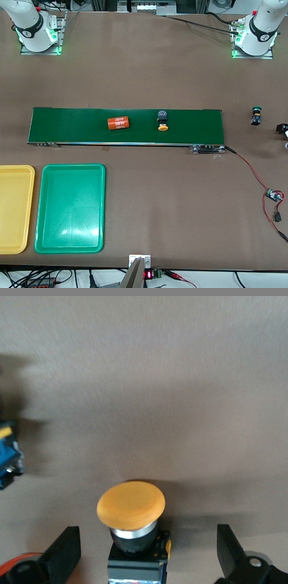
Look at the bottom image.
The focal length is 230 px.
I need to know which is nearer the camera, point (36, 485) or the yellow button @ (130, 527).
the yellow button @ (130, 527)
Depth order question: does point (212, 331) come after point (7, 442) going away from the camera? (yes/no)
no
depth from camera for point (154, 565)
approximately 137 mm
